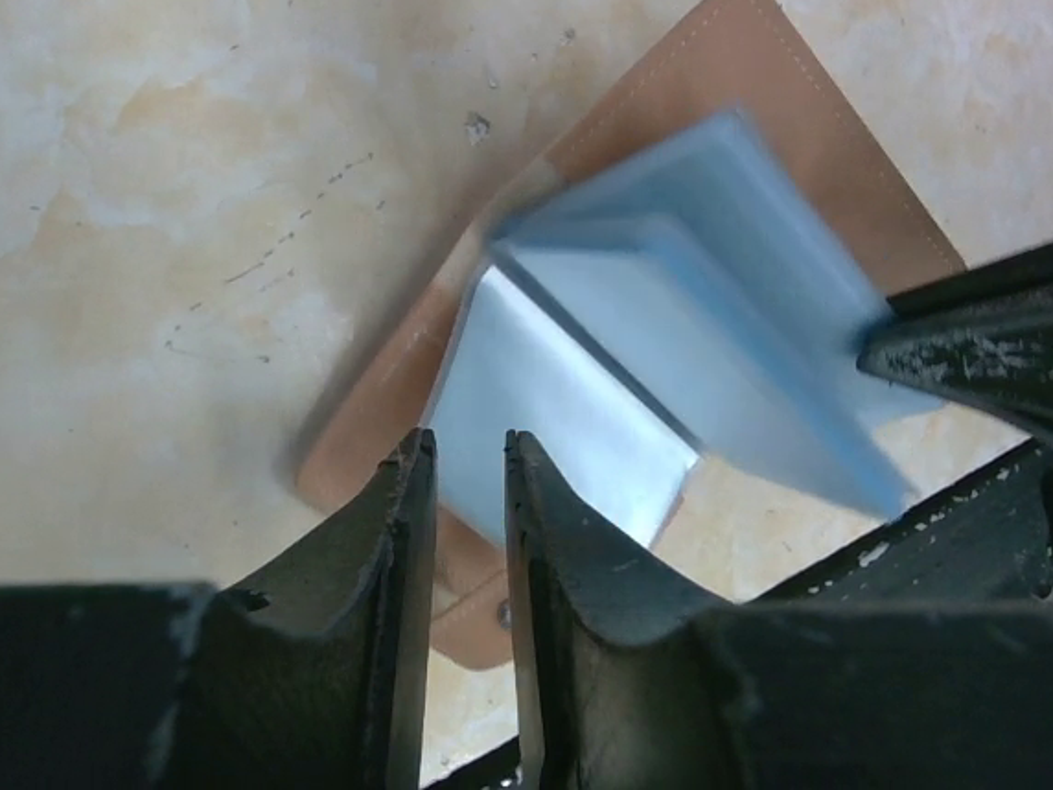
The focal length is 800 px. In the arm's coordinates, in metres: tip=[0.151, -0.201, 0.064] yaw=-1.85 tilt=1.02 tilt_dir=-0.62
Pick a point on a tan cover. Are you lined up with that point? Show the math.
Tan cover: pixel (729, 61)
Where the gripper would land, going straight down: (368, 439)
Error right in the image ≈ 0.061 m
Error up in the image ≈ 0.085 m
Image right, in the arm's axes = (cos(yaw), sin(yaw)) = (cos(-1.85), sin(-1.85)) = (-0.276, -0.961)
Image up, in the arm's axes = (-sin(yaw), cos(yaw)) = (0.961, -0.276)
Move = error right × image right + error up × image up = 0.061 × (-0.276, -0.961) + 0.085 × (0.961, -0.276) = (0.065, -0.082) m
Goal = tip + move = (0.151, -0.201) + (0.065, -0.082) = (0.216, -0.283) m
Distance to move = √(0.065² + (-0.082)²) = 0.105 m
Lined up (within 0.02 m)? 0.105 ≥ 0.02, so no
